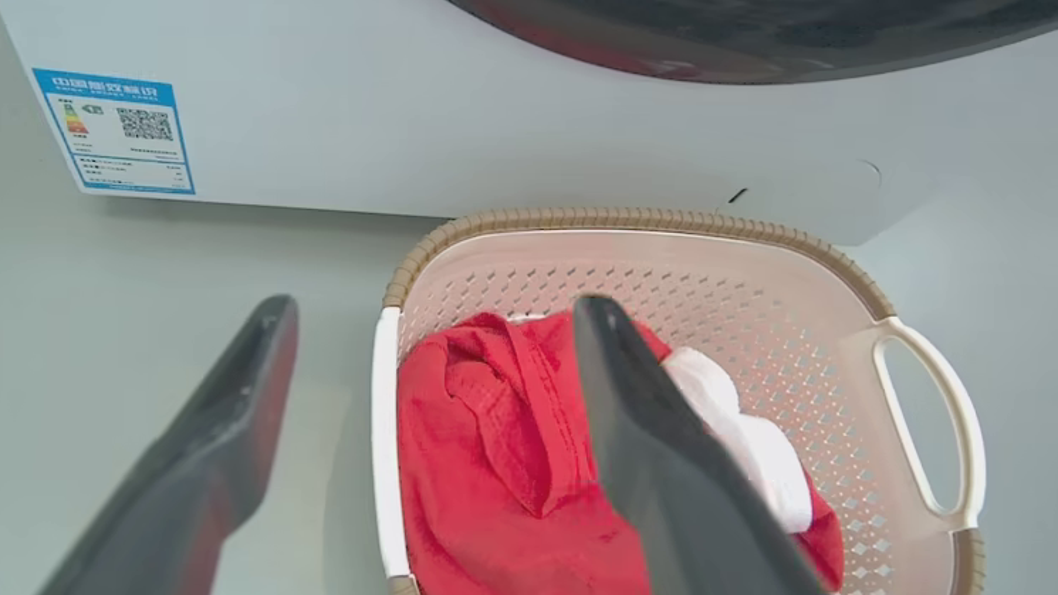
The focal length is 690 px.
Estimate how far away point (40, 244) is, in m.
0.46
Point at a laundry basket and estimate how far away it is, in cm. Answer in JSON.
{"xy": [749, 294], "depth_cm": 42.1}
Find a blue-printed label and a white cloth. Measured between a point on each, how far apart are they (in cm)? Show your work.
Blue-printed label: pixel (111, 112), depth ≈ 38.0 cm
White cloth: pixel (754, 443), depth ≈ 36.5 cm
Gap across the image ≈ 39.2 cm
Depth gap = 38.0 - 36.5 = 1.5 cm
Distance = √(gap across the image² + depth gap²) = √(39.2² + 1.5²) = 39.2 cm
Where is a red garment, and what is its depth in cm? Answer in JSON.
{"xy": [527, 557], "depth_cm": 35.0}
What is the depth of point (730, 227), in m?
0.39
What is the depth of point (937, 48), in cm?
31.0
